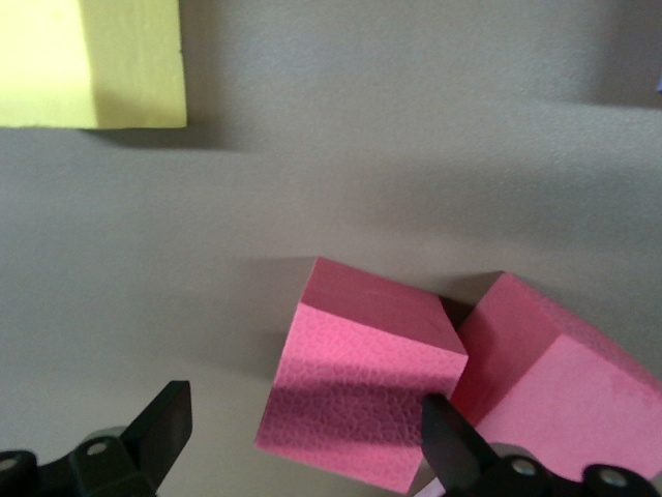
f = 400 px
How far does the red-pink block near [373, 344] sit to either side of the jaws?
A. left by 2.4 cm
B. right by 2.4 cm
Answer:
B.
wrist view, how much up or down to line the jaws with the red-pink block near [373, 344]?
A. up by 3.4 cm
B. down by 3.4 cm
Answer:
A.
